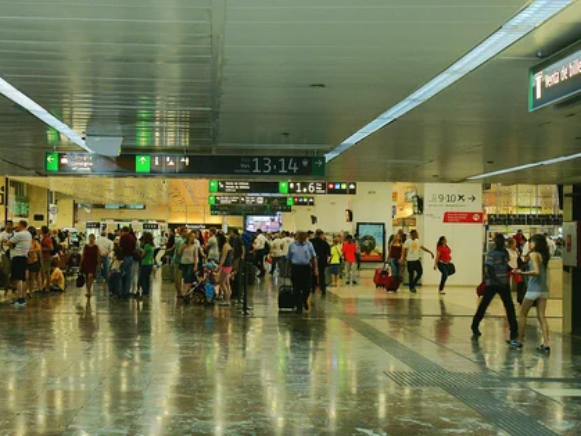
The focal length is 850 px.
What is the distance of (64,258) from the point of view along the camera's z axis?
1013 inches

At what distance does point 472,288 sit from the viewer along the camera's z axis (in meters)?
27.5

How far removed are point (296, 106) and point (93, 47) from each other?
12.0ft

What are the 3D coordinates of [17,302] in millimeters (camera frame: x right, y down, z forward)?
(-5845, 1797, 17831)

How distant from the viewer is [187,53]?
7.75 meters

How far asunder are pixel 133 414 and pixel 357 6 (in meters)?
4.02

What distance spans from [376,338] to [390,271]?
13393 millimetres

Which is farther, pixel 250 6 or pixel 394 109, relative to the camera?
pixel 394 109

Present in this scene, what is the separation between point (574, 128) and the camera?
11.2 meters

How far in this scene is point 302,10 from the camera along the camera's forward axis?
6.32 m

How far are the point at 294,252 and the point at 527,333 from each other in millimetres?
4963

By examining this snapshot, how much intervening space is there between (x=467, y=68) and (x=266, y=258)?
25.6 metres

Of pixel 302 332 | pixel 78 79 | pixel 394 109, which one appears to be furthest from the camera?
pixel 302 332

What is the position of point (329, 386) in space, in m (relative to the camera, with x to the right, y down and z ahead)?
(0.42, 1.81, 9.13)

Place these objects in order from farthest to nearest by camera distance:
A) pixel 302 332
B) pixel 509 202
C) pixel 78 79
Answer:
pixel 509 202 → pixel 302 332 → pixel 78 79

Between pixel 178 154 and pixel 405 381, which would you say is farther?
pixel 178 154

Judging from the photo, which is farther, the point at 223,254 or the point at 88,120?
the point at 223,254

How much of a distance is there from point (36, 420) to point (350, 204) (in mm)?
30320

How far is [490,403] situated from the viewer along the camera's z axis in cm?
858

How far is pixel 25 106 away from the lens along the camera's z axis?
11.1 metres

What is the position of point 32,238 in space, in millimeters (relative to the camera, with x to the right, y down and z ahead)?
(-6176, 482, 19973)

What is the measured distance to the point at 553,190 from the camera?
3132cm

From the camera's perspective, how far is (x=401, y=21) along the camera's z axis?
6.60 m
